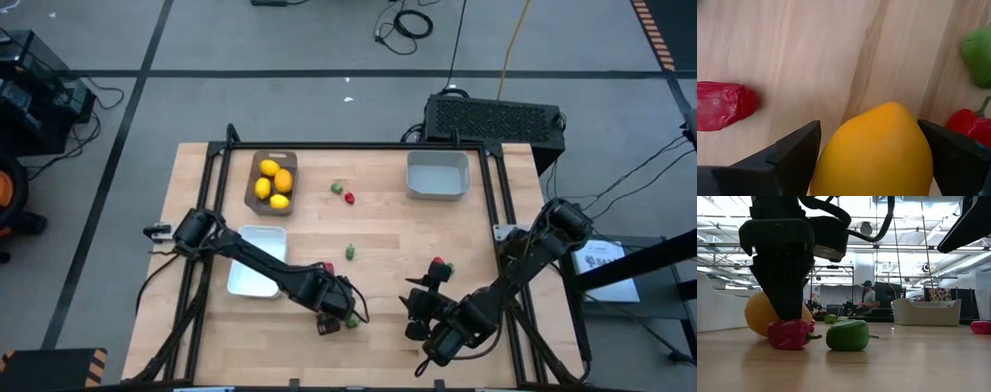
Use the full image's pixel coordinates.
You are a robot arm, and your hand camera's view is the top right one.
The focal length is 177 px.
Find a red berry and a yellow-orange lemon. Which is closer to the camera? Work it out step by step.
Red berry: at (714, 105), depth ≈ 9.5 cm
Yellow-orange lemon: at (878, 147), depth ≈ 7.3 cm
Depths: 7.3 < 9.5
Closer: yellow-orange lemon
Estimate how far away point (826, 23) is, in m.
0.108
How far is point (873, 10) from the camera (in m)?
0.107
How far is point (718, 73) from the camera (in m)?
0.112
